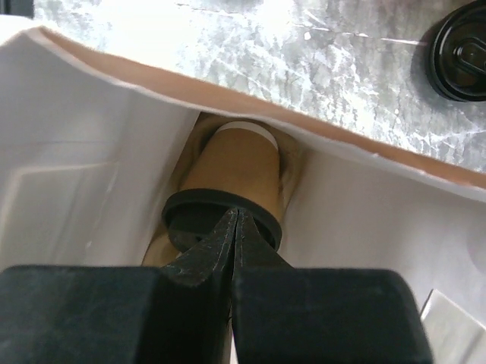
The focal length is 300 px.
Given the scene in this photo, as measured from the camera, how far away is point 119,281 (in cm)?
3.3

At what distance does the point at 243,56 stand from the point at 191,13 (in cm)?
6.3

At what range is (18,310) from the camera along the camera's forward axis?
32mm

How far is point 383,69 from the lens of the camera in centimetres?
30.3

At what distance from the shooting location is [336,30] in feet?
0.960

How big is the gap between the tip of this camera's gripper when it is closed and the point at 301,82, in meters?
0.199

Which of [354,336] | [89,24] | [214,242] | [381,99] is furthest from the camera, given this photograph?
[381,99]

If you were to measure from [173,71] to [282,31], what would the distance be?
0.368 feet

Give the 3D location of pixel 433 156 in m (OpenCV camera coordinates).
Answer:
(0.201, -0.026, 0.322)

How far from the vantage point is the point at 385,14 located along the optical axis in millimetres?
293

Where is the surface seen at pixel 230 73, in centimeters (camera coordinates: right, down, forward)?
(-1.8, -10.5, 29.3)

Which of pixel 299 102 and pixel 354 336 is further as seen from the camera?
pixel 299 102

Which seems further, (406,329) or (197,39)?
(197,39)

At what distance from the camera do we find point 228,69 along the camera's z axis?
0.292m

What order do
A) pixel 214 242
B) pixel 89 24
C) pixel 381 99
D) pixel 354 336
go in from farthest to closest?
pixel 381 99 → pixel 89 24 → pixel 214 242 → pixel 354 336

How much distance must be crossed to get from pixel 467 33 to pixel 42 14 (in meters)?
0.398

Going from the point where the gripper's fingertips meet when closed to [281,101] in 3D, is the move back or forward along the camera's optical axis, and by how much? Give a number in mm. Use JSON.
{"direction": "forward", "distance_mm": 152}

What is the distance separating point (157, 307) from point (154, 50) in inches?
11.64

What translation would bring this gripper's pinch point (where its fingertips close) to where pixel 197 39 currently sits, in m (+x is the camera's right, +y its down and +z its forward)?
(-0.043, -0.153, 0.136)

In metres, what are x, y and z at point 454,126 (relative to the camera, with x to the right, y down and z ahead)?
(0.223, -0.058, 0.319)

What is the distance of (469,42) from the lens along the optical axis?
0.932 feet

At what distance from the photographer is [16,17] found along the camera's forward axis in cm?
27.4

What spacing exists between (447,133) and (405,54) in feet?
0.316

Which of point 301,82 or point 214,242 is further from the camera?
point 301,82

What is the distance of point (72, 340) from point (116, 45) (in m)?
0.309

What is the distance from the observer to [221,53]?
11.37 inches

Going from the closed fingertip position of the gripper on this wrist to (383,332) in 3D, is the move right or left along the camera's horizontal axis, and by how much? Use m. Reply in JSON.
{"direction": "right", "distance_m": 0.019}
